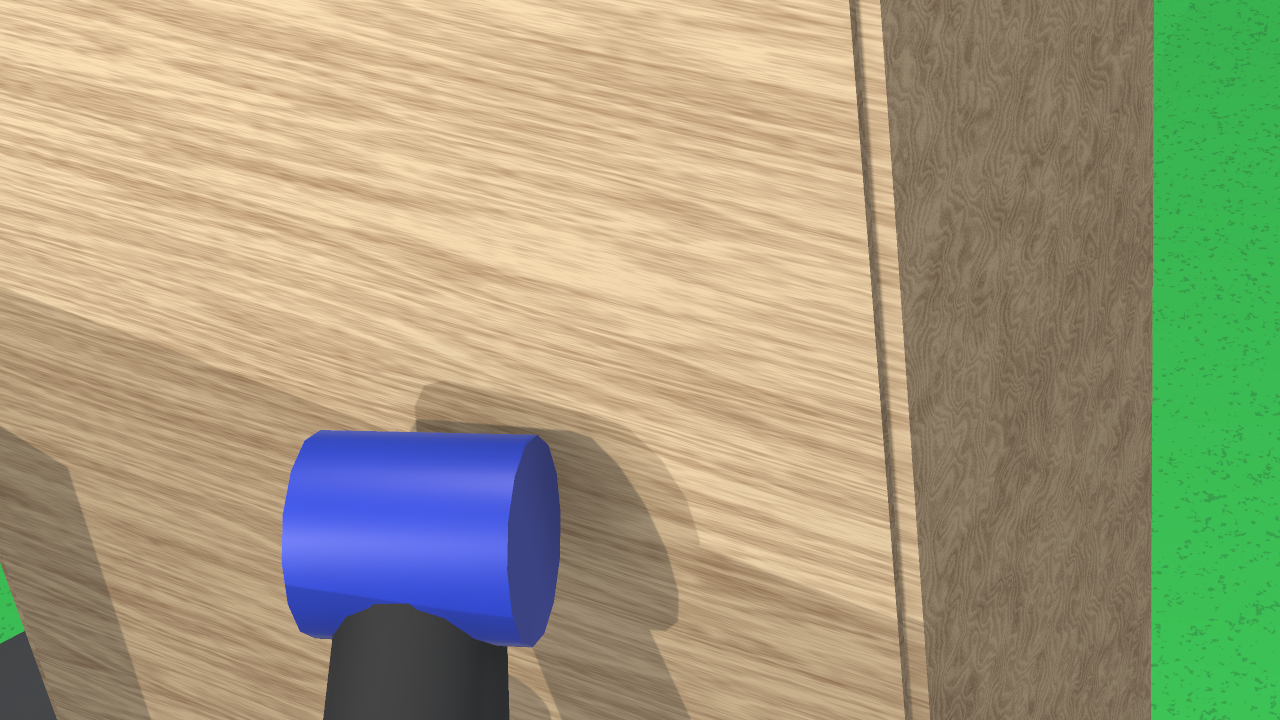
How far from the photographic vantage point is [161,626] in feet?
3.68

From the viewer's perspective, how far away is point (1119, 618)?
1.05 meters

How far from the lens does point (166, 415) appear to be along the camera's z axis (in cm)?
102.0

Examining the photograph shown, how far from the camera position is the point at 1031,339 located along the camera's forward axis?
87.9 centimetres

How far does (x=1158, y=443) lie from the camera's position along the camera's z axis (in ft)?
8.13

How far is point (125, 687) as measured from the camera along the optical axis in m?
1.17

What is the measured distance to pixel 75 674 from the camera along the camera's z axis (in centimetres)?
119.0

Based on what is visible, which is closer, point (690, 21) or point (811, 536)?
point (690, 21)

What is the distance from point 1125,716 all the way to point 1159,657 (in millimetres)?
1189

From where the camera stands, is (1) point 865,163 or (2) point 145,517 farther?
(2) point 145,517

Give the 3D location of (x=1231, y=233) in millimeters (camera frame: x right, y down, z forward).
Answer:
(643, -138, 2742)

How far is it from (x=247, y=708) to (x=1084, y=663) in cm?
37.1

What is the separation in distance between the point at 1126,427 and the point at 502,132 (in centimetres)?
31.1

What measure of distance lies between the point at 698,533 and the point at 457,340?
10.9 centimetres

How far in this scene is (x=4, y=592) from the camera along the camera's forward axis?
2.50 metres

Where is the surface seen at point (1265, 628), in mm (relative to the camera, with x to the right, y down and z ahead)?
(560, 240, 2257)

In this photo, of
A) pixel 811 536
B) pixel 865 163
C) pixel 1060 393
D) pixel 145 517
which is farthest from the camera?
pixel 145 517

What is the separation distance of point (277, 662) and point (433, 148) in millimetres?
329

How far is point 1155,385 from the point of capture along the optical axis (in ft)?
8.37

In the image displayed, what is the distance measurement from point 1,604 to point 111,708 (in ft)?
4.45

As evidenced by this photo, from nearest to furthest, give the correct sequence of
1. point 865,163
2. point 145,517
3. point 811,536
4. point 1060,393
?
point 865,163, point 811,536, point 1060,393, point 145,517

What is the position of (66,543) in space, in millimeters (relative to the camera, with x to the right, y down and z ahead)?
(-256, 82, 1123)

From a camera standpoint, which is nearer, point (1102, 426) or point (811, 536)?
point (811, 536)
